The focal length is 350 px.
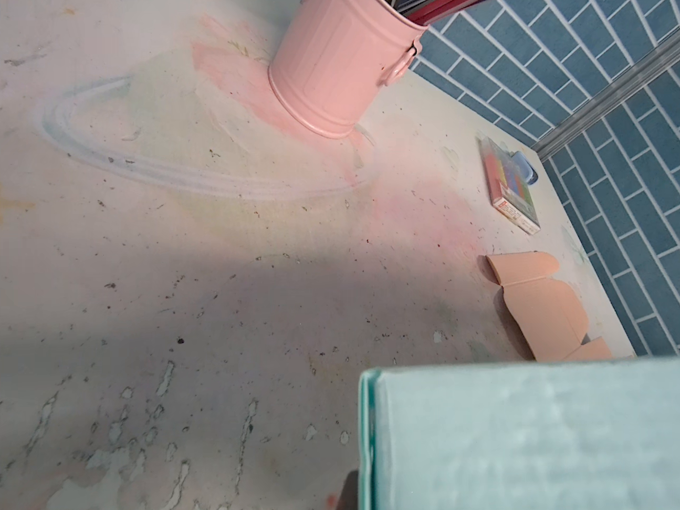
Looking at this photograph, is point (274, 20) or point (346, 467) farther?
point (274, 20)

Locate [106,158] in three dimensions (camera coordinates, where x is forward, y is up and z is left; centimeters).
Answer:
(22.5, 5.1, 13.3)

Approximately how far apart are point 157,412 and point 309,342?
9.2cm

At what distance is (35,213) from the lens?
191 mm

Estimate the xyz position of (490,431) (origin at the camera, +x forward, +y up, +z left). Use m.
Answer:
(0.060, -0.030, -0.028)

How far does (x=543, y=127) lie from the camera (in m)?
0.80

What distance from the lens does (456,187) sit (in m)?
0.47

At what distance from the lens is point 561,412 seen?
0.06 metres

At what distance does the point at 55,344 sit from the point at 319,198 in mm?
194

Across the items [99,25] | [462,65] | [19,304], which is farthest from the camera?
[462,65]

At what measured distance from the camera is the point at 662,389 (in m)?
0.06

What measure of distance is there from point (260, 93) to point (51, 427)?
0.27 meters

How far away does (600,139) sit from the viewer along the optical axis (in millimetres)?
748

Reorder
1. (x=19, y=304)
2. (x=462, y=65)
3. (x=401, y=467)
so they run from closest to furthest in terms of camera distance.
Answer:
(x=401, y=467) < (x=19, y=304) < (x=462, y=65)

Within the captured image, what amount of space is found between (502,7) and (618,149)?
0.41 metres

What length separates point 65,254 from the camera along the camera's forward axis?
0.618ft

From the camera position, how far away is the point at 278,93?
338mm

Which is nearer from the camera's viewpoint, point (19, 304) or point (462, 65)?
point (19, 304)

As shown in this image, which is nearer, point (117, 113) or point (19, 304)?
point (19, 304)

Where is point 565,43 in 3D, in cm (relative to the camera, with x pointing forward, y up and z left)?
(61.9, 35.1, -40.6)

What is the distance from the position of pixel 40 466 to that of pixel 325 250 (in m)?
0.19

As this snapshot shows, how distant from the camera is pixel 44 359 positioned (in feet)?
0.54

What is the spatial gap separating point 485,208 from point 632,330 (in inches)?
18.25
